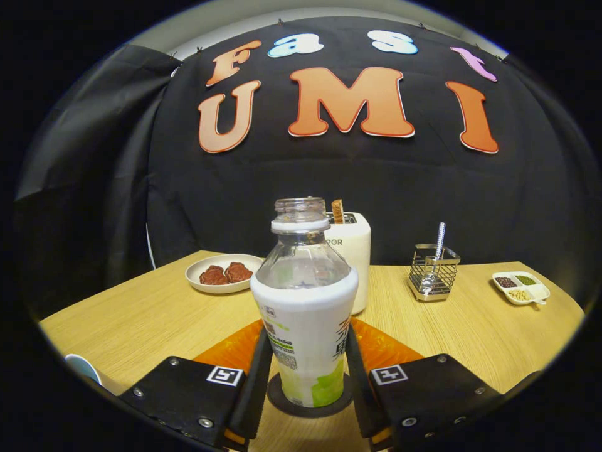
Question: Could you tell me how far apart the bottle at <306, 314> and the wooden table at <153, 314> really are?
[1] 8.6 in
[2] 14.2 in
Answer: [2] 14.2 in

Question: How far is the plate at <226, 289> to the orange mat at <385, 348>?
[1] 19.1 in
[2] 13.6 in
[3] 9.6 in
Answer: [2] 13.6 in

Question: Say which is nearer to the lens: the orange mat at <385, 348> or the wooden table at <153, 314>.
[1] the orange mat
[2] the wooden table
Answer: [1] the orange mat

Question: The white toaster at <355, 251> and the spot at <266, 193>: which is further from the camera?
[1] the spot at <266, 193>
[2] the white toaster at <355, 251>
Answer: [1] the spot at <266, 193>

Question: Which sits further from the lens, the plate at <226, 289> or the bottle at <306, 314>?
[1] the plate
[2] the bottle
Answer: [1] the plate

Question: Give me the difference in range between the spot at <146, 236> and the spot at <266, 213>, the first being farther.
[1] 11.8 in
[2] 7.6 in
Answer: [2] 7.6 in

